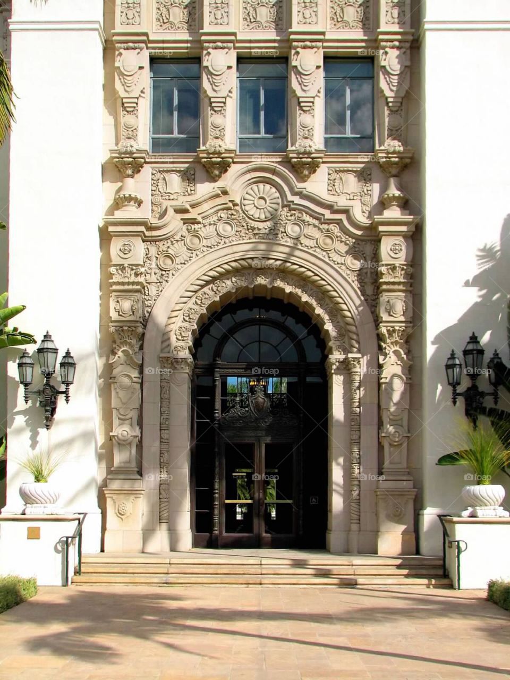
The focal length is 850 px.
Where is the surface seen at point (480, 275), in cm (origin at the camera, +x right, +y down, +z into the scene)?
(421, -119, 1591)

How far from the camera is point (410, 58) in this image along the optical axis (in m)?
16.9

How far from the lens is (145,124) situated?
55.9ft

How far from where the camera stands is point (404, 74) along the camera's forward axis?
663 inches

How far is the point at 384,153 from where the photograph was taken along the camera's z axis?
1664 cm

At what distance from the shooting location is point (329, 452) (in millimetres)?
16719

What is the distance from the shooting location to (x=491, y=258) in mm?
15898

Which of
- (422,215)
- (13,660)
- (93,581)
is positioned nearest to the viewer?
(13,660)

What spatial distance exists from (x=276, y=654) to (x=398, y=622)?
92.3 inches

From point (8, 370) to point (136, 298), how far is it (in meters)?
2.72

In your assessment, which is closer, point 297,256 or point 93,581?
point 93,581

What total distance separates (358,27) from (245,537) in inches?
413

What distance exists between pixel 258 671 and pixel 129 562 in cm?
609

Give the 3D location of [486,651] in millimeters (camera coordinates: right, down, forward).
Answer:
(2607, 3497, 9586)

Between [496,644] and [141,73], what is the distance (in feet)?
40.5

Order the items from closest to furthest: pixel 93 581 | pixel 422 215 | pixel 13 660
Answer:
pixel 13 660, pixel 93 581, pixel 422 215

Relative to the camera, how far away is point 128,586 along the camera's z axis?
13773 millimetres

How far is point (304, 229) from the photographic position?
55.1 feet

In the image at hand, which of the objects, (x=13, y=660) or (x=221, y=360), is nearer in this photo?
(x=13, y=660)

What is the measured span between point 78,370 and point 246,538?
190 inches

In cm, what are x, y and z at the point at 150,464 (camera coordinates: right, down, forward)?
(-198, 235, 1609)

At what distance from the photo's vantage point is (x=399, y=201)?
16594 mm

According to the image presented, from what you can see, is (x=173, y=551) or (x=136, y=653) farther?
(x=173, y=551)
